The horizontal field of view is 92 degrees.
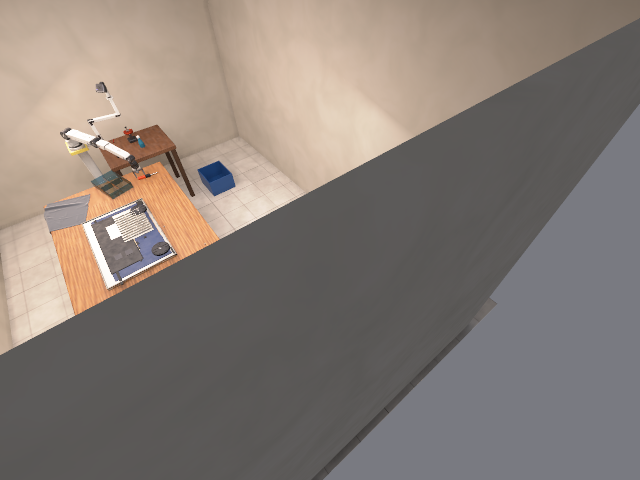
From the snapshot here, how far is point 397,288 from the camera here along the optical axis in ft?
2.097

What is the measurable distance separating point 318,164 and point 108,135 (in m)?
2.703

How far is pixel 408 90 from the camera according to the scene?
206.5 centimetres

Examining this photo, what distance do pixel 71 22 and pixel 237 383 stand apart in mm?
4284

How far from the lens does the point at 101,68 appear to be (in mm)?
3439

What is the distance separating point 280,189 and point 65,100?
8.358 feet

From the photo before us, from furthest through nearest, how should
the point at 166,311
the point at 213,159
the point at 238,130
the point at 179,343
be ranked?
the point at 238,130 > the point at 213,159 > the point at 179,343 > the point at 166,311

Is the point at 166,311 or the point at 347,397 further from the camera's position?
the point at 347,397

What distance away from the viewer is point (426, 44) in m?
1.814

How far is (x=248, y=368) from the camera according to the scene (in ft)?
1.360

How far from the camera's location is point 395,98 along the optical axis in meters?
2.182

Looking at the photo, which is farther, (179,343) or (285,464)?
(285,464)

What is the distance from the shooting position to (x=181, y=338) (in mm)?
284

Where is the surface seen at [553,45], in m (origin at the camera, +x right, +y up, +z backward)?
(1.032, 0.859, -1.362)

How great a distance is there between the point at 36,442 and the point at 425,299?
2.746ft

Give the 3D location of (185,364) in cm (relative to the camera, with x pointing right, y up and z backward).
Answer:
(-13.7, -12.7, -31.4)

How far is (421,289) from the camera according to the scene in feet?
2.571

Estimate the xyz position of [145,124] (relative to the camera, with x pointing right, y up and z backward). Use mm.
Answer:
(-2294, 1519, -4054)

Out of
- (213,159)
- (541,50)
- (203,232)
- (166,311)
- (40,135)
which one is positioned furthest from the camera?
(213,159)

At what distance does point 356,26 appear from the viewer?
2.147 meters

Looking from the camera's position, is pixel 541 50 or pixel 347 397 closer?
pixel 347 397

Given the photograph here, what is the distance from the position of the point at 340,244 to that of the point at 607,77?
79.2 cm

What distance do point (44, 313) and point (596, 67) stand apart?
414.1cm
